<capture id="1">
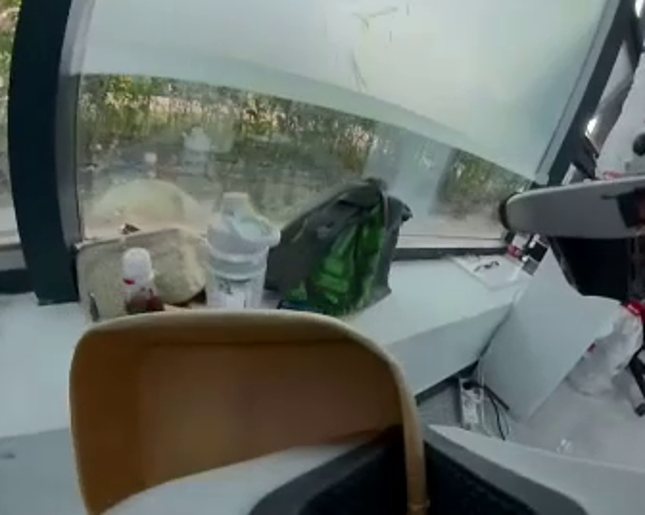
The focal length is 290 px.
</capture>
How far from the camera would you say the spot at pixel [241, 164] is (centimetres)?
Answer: Looks like 65.6 cm.
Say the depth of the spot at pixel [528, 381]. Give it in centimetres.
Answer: Somewhere near 74.8 cm.
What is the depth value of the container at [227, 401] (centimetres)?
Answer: 13.5 cm or so.
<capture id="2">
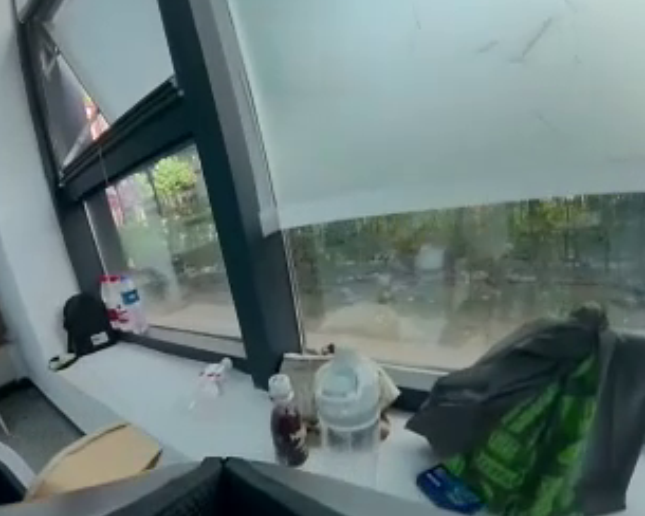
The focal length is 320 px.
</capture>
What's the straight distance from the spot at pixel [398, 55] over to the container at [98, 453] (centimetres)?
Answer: Looks like 65.7 cm.
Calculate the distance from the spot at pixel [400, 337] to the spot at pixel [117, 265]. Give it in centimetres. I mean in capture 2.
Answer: Somewhere around 109.6 cm.
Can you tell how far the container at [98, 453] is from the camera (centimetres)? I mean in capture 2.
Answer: That's 15.6 cm.
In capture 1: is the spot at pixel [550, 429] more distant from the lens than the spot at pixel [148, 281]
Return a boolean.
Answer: true
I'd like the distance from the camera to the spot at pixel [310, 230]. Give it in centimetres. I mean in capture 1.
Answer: Roughly 50.8 cm from the viewpoint.
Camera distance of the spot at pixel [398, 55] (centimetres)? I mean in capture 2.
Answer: The depth is 51.6 cm.
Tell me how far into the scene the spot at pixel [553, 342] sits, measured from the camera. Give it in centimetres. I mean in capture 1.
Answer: Maybe 68.8 cm.
